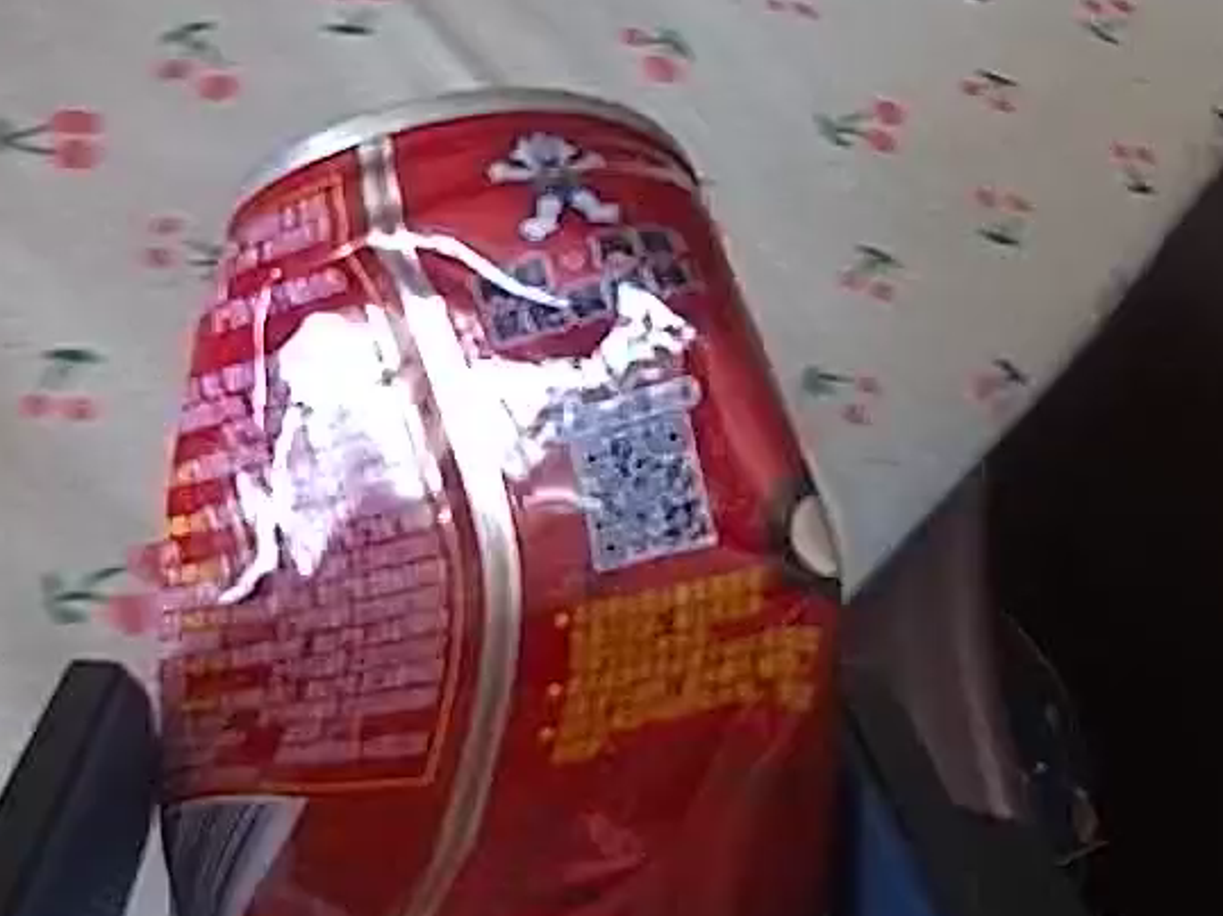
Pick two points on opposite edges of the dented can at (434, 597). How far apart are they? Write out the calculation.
Real size: about 5.4 cm
Opposite edges: (157, 597), (842, 597)
Size in the image = 842 - 157 = 685 px
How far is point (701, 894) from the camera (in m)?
0.091
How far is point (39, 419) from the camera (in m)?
0.190
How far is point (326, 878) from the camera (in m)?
0.094
